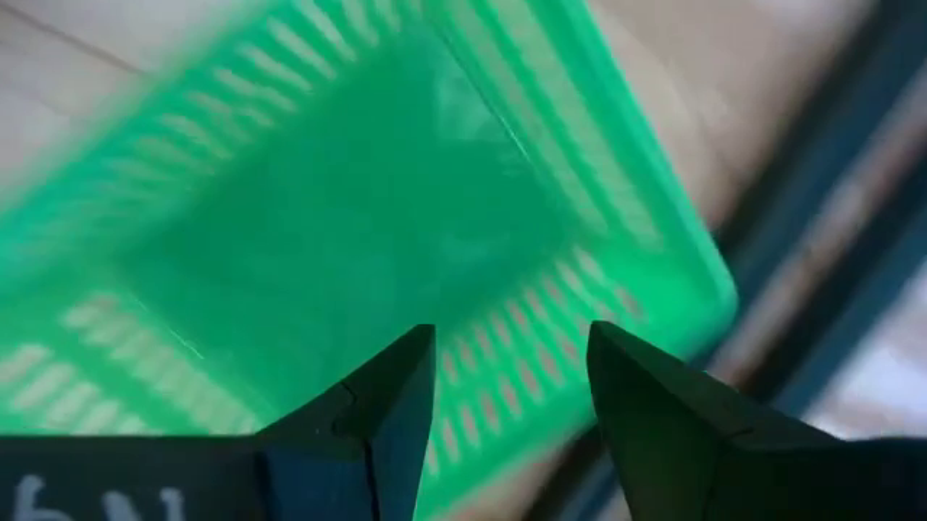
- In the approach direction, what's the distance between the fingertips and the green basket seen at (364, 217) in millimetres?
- 51 millimetres
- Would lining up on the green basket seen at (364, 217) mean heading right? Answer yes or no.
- No
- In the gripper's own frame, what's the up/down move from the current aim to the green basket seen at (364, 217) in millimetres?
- Up by 16 millimetres
